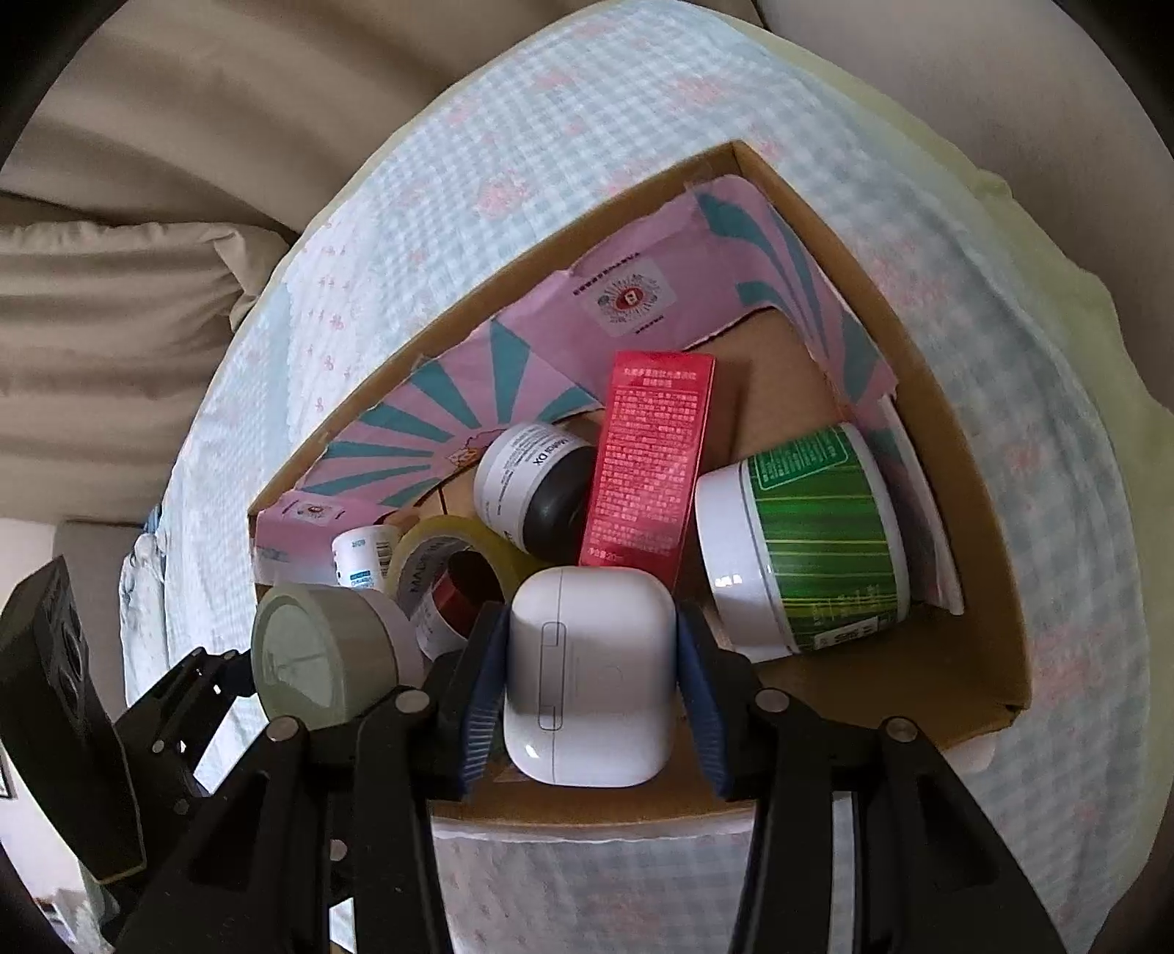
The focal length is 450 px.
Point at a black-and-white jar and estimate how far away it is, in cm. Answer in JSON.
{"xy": [533, 489], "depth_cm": 17.5}
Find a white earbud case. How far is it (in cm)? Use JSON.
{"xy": [591, 676], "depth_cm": 10.1}
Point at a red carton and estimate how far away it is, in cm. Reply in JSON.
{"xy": [650, 470], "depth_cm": 16.1}
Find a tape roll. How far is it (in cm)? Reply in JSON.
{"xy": [456, 558], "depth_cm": 20.3}
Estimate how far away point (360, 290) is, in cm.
34.8
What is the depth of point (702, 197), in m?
0.112
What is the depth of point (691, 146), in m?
0.204
